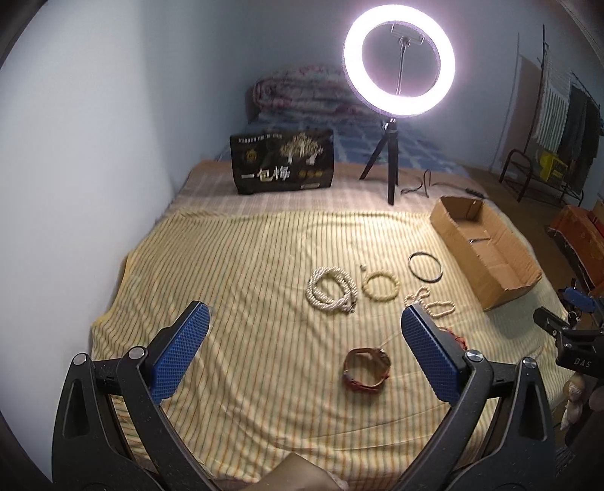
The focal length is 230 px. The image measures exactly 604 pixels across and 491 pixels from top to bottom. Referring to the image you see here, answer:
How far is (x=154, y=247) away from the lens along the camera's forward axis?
1.265 feet

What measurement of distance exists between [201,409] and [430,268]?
418 mm

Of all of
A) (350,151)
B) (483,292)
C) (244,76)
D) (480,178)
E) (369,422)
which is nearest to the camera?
(369,422)

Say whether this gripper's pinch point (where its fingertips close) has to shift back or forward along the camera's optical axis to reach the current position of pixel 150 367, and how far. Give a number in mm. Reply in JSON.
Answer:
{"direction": "back", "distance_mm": 73}

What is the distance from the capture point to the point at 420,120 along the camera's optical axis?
153.9cm

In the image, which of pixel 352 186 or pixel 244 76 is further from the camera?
pixel 244 76

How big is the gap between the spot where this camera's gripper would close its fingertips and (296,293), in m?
0.212

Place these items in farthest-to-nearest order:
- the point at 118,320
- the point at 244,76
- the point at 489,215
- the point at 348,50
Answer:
the point at 244,76 → the point at 489,215 → the point at 348,50 → the point at 118,320

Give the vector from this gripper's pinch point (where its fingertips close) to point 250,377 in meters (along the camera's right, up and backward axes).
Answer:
(-0.063, -0.133, -0.111)

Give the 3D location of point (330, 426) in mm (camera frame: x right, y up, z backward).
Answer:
(31, -213, -198)

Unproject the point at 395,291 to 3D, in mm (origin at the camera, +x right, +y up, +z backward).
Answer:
(145, -82, -335)

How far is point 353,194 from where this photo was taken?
556 millimetres

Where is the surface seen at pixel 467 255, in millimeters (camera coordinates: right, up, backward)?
(296, -30, -340)

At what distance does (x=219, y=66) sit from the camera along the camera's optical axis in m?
0.670

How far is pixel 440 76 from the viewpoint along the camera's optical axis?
1.167ft

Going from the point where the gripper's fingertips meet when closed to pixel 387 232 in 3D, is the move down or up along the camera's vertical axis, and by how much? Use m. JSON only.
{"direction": "up", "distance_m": 0.047}

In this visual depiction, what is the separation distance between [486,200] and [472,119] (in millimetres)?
1528

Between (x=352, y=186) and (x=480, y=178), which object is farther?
(x=480, y=178)

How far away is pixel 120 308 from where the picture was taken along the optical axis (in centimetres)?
28.3

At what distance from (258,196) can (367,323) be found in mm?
372

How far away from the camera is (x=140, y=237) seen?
0.400 m

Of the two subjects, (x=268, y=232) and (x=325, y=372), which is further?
(x=268, y=232)

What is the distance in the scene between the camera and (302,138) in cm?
48.9

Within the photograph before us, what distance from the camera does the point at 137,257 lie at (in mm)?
358

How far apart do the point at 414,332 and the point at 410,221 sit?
1.391 ft

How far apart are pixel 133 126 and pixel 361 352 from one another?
1.837ft

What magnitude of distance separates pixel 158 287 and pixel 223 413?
0.225 meters
